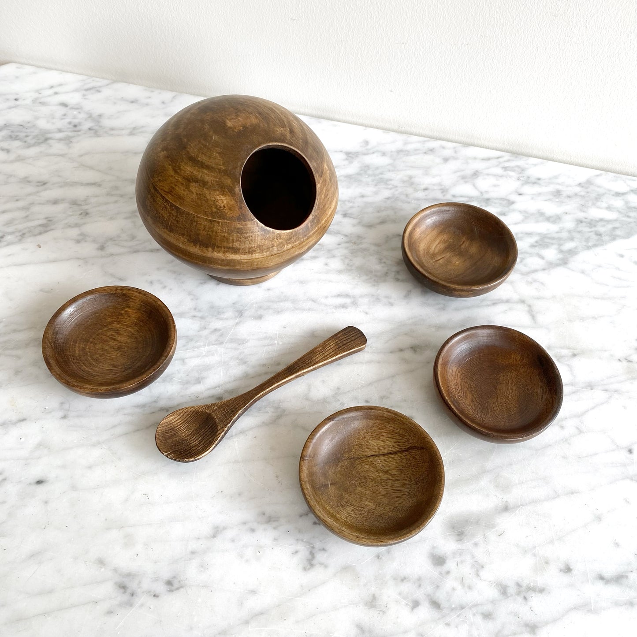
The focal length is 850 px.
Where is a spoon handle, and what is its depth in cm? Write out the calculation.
Pixel: (311, 361)
Edges: (237, 396), (362, 333)
Size in the image = sqrt((362 - 237)**2 + (396 - 333)**2) = 140 px
True size ~ 9.3 cm
Distance = focal length * true size / size in the image = 850 * 9.3 / 140 = 56.5 cm
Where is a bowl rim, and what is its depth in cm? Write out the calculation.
Pixel: (355, 534)
Edges: (303, 444), (431, 519)
Size in the image = sqrt((431 - 303)**2 + (519 - 444)**2) = 148 px
True size ~ 8.6 cm
Distance = focal length * true size / size in the image = 850 * 8.6 / 148 = 49.4 cm
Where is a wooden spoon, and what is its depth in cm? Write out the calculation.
Pixel: (221, 415)
Edges: (160, 449), (361, 333)
Size in the image = sqrt((361 - 160)**2 + (449 - 333)**2) = 232 px
True size ~ 14.5 cm
Distance = focal length * true size / size in the image = 850 * 14.5 / 232 = 53.1 cm
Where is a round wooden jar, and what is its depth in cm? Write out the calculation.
Pixel: (237, 188)
Edges: (139, 171), (334, 204)
Size in the image = sqrt((334 - 139)**2 + (204 - 171)**2) = 198 px
True size ~ 12.2 cm
Distance = focal length * true size / size in the image = 850 * 12.2 / 198 = 52.4 cm
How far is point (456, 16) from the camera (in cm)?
62.4
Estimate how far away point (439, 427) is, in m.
0.55
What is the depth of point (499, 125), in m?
0.70
